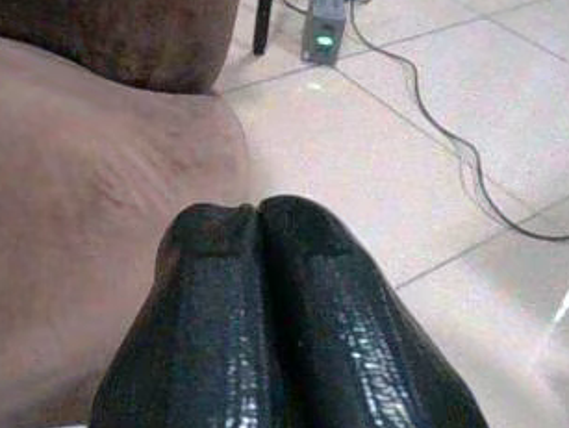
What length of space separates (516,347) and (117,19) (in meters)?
0.722

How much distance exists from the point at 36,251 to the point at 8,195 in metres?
0.062

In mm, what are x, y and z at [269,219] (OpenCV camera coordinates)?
(-2, 1, 88)

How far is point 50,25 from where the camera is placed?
814mm

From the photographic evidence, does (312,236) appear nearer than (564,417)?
Yes

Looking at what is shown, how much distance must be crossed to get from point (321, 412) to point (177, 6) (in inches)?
28.63

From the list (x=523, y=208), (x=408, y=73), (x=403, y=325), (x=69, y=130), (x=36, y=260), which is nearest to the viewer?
(x=403, y=325)

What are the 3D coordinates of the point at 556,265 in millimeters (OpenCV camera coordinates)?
(424, 79, 1256)

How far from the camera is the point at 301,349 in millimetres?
69

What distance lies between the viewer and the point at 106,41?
787 mm

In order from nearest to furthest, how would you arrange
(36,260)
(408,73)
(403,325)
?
(403,325)
(36,260)
(408,73)

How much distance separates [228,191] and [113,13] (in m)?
0.227

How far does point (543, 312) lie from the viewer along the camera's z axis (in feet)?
3.871

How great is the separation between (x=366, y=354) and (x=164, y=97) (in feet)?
2.503

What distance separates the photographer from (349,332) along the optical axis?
0.068 metres

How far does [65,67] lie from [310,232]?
0.786 metres

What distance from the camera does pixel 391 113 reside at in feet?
4.960

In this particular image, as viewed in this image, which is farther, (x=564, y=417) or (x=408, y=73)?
(x=408, y=73)

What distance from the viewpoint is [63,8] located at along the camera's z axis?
794 millimetres

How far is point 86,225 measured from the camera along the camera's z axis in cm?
61.9

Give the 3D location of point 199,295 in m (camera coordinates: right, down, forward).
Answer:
(-0.008, 0.007, 0.069)

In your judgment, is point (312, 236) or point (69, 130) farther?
point (69, 130)

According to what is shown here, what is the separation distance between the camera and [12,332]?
0.547 meters
